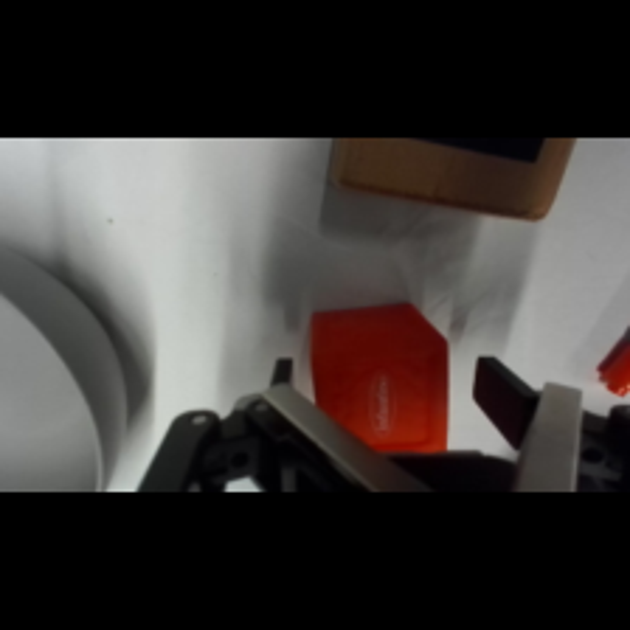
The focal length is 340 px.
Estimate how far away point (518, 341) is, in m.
0.19
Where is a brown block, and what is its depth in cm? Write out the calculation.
Location: (490, 181)
Edges: (333, 178), (561, 178)
Size in the image = 561 - 333 = 228 px
Real size ~ 8.9 cm
Depth = focal length * real size / size in the image = 340 * 8.9 / 228 = 13.3 cm
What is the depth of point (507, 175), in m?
0.13
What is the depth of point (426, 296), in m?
0.18
